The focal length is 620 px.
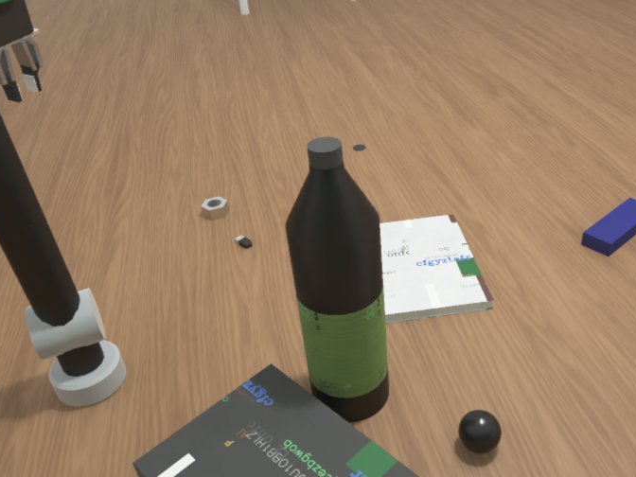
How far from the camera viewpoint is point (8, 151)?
567mm

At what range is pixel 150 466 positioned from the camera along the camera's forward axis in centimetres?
58.3

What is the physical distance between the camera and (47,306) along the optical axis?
2.180 ft

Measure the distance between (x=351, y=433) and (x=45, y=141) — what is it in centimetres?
108.8

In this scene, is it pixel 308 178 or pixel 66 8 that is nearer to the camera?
pixel 308 178

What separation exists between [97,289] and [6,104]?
91.6 centimetres

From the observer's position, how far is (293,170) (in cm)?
116.3

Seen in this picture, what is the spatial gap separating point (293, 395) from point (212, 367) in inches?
6.61

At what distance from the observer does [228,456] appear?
58.1 cm

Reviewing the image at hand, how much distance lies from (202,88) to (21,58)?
58.7 centimetres

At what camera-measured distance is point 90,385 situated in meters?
0.719

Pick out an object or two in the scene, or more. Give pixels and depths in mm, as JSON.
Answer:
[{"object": "ball", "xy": [480, 432], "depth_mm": 599}, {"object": "bottle", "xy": [339, 286], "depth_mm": 567}, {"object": "book", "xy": [430, 271], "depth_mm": 850}, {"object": "block", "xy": [618, 226], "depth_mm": 877}]

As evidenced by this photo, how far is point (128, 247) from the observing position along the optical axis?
3.298 feet

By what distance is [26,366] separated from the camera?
0.803m

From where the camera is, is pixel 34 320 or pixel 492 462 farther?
pixel 34 320

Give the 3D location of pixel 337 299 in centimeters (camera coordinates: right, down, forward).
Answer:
(1.8, 5.6, 57.5)

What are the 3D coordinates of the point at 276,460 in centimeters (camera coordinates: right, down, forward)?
(-3.7, 20.3, 57.2)

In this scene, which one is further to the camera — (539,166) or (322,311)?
(539,166)
